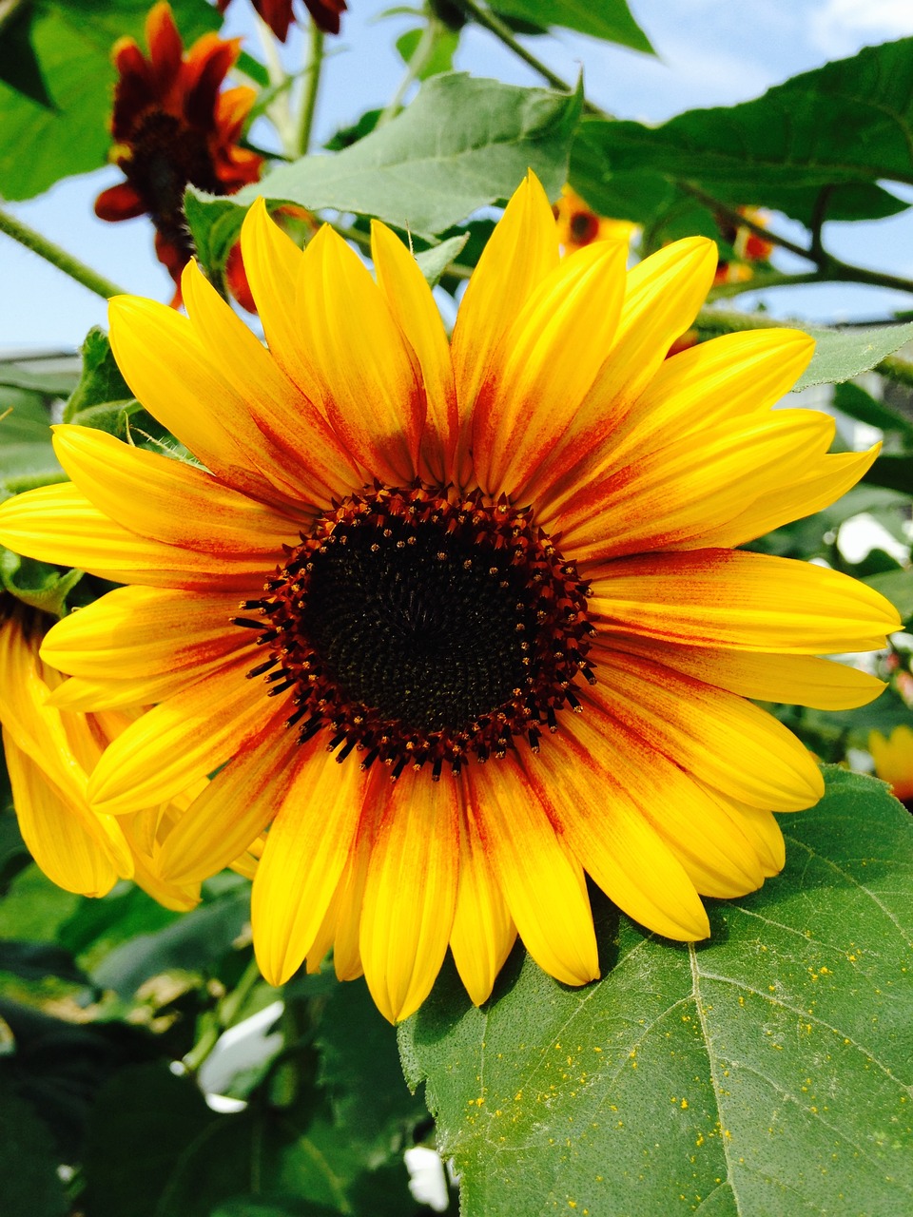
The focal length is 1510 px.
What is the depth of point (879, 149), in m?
0.423
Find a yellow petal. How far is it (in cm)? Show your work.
Pixel: (740, 603)
Opposite edges: (592, 588), (899, 617)
Span in pixels = √((899 - 592)² + (617 - 588)²) = 308 px
Actual span ≈ 5.7 cm
Depth = focal length × actual span / span in pixels = 1510 × 5.7 / 308 = 27.9 cm
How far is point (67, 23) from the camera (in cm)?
51.3
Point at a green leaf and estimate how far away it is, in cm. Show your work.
Pixel: (425, 161)
Opposite edges: (191, 222), (578, 113)
Span in pixels = √((578 - 191)² + (222 - 113)²) = 402 px
Actual span ≈ 9.0 cm
Depth = focal length × actual span / span in pixels = 1510 × 9.0 / 402 = 33.8 cm
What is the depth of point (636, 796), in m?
0.295
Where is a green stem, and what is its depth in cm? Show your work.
Pixel: (309, 91)
Opposite edges: (300, 156), (316, 22)
Span in pixels = √((316 - 300)² + (156 - 22)²) = 135 px
Actual span ≈ 4.5 cm
Depth = focal length × actual span / span in pixels = 1510 × 4.5 / 135 = 50.3 cm
